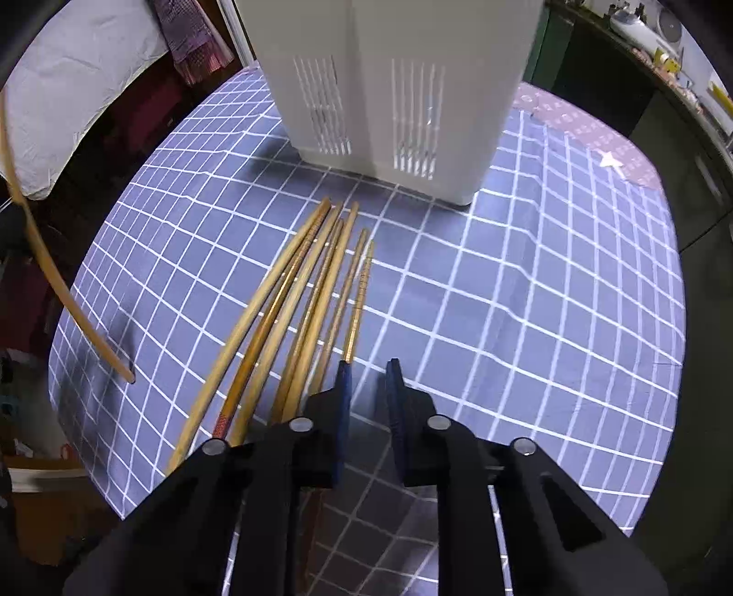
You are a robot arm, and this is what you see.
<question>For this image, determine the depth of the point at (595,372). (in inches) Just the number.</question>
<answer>5.0</answer>
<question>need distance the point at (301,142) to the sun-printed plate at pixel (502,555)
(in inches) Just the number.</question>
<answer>Not found</answer>
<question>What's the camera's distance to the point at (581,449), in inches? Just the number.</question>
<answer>4.5</answer>
